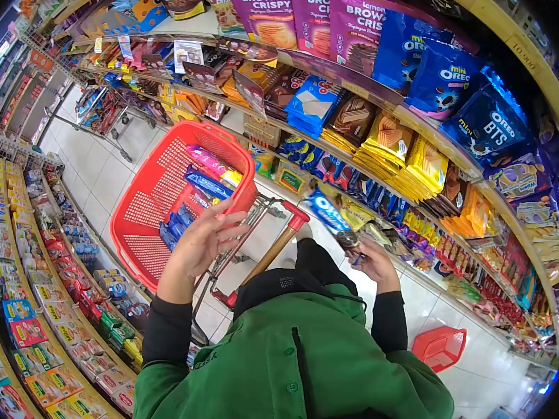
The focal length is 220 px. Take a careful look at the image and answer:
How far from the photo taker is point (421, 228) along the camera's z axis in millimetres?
671

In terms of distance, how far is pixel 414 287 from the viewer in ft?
3.353

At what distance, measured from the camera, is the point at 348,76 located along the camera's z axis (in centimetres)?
27.9

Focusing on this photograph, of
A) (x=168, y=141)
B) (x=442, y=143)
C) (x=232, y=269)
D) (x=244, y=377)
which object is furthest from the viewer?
(x=232, y=269)

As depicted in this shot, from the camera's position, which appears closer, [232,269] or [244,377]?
[244,377]

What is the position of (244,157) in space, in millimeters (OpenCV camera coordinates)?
(-73, -109, 439)

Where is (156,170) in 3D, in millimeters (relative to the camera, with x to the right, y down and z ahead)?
(-336, -108, 516)

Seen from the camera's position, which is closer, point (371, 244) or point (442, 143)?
point (442, 143)

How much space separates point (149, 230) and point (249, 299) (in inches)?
15.93

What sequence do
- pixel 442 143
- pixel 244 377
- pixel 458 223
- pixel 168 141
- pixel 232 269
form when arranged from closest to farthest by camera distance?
1. pixel 244 377
2. pixel 442 143
3. pixel 458 223
4. pixel 168 141
5. pixel 232 269

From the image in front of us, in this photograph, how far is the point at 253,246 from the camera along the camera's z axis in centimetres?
112.2

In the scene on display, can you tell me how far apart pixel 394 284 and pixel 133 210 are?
2.195 feet

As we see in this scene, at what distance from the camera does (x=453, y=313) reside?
930 millimetres

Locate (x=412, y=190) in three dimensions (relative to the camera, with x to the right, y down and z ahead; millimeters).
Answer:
(309, -45, 431)

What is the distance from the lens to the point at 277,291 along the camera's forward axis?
0.382 meters

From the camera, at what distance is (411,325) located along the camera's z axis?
1.022 metres

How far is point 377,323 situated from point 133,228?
0.659 metres

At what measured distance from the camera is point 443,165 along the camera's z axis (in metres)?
0.340

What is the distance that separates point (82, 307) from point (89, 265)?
0.504 m

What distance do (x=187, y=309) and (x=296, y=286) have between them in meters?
0.204

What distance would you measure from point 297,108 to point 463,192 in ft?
1.443

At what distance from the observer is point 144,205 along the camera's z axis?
1.738ft
